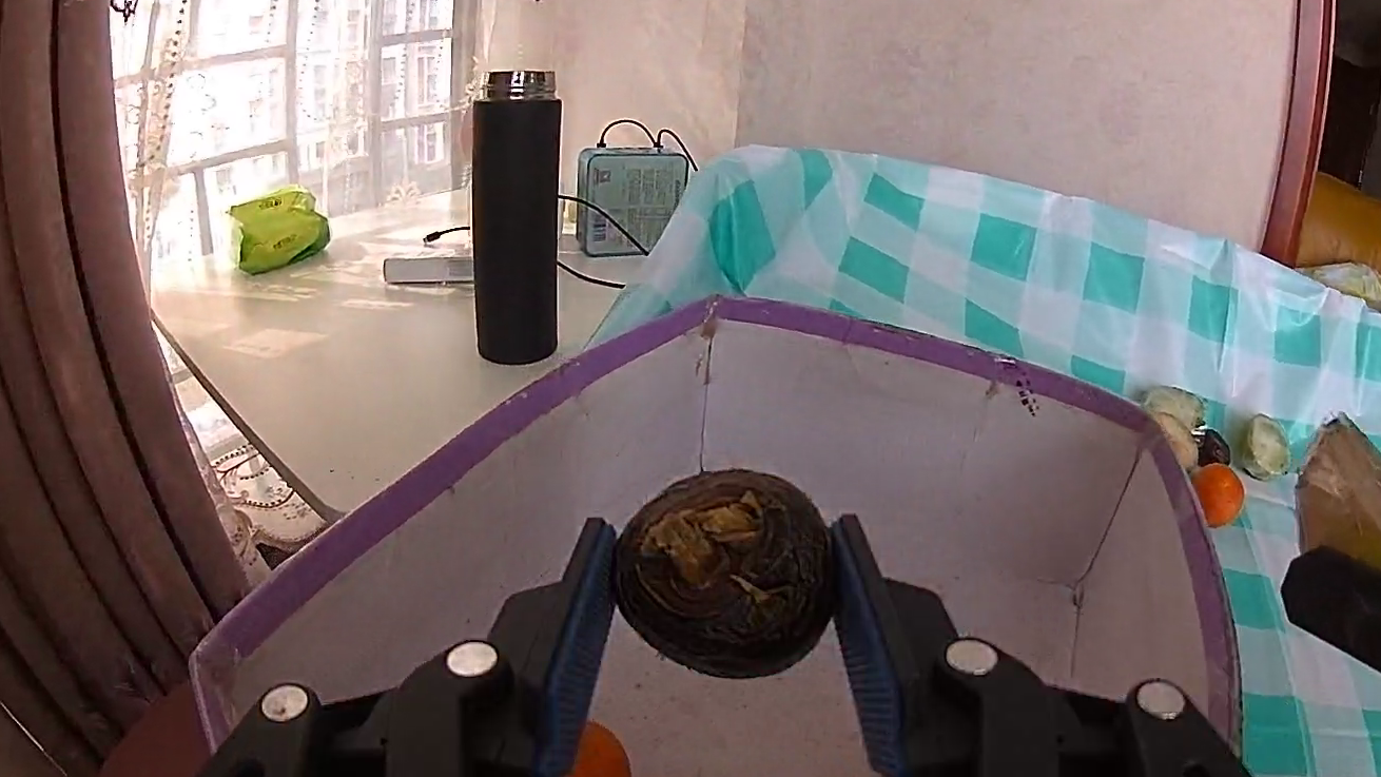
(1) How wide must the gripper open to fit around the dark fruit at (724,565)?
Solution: ~1.5 inches
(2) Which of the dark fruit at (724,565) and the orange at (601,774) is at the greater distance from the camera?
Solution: the orange
